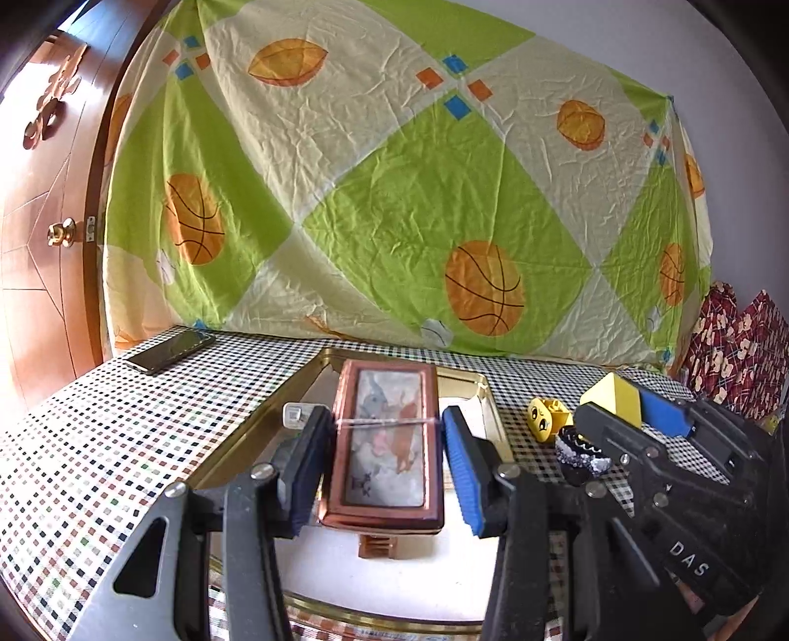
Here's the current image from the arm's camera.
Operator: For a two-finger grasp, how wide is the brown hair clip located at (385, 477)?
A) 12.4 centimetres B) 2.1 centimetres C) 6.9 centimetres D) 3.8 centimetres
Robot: D
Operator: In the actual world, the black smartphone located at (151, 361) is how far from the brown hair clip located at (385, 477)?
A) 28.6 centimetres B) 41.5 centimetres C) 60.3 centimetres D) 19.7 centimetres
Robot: B
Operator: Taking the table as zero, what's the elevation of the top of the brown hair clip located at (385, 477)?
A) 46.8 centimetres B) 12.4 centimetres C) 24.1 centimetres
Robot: B
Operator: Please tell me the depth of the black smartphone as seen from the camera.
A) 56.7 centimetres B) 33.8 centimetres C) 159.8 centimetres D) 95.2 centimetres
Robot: B
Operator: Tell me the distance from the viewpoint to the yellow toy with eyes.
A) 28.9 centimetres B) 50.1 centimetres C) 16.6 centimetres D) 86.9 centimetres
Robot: A
